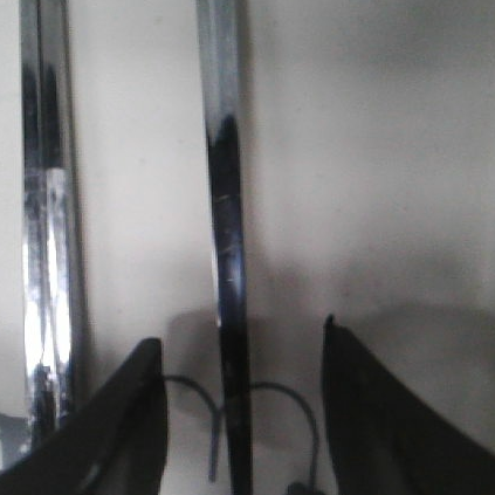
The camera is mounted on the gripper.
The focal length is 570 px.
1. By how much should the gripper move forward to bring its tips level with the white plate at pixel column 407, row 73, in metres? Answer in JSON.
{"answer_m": 0.031}
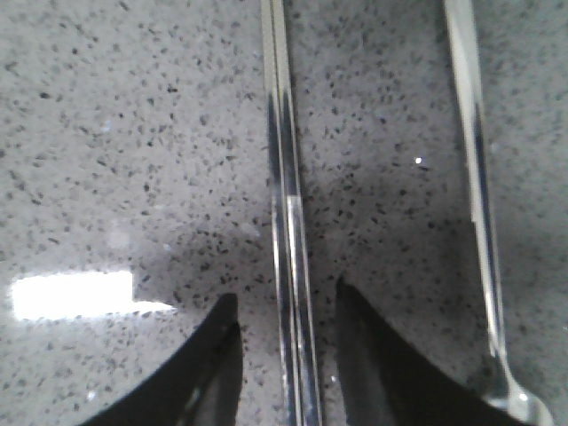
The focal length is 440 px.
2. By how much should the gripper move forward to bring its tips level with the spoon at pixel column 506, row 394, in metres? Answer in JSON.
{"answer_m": 0.020}
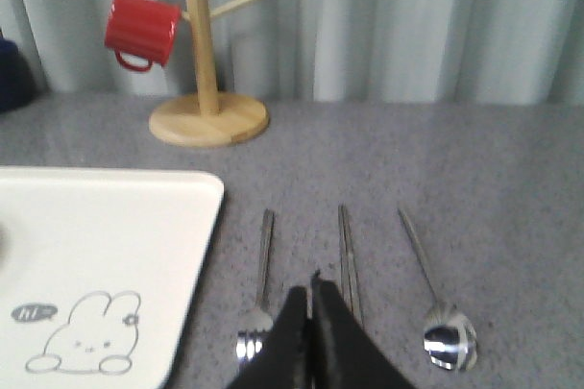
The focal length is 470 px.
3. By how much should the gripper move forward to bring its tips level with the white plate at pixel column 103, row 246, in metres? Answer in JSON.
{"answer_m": 0.265}
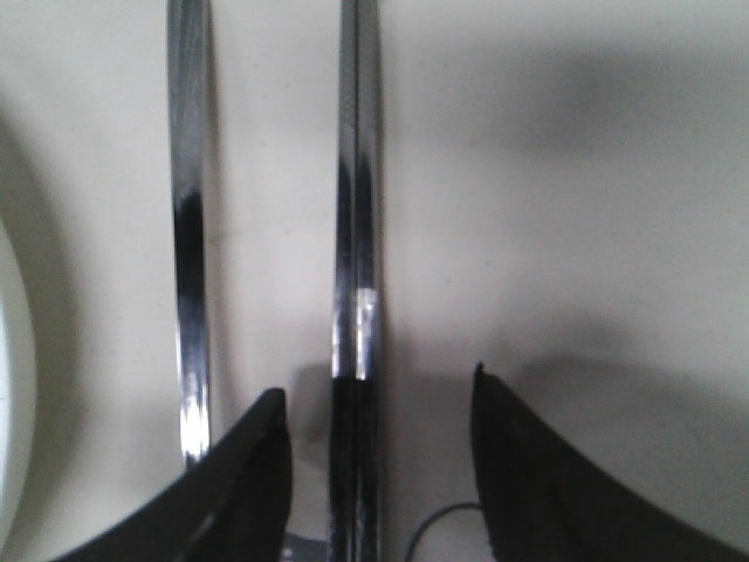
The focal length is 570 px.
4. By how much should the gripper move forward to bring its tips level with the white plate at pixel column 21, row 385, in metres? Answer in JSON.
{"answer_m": 0.014}
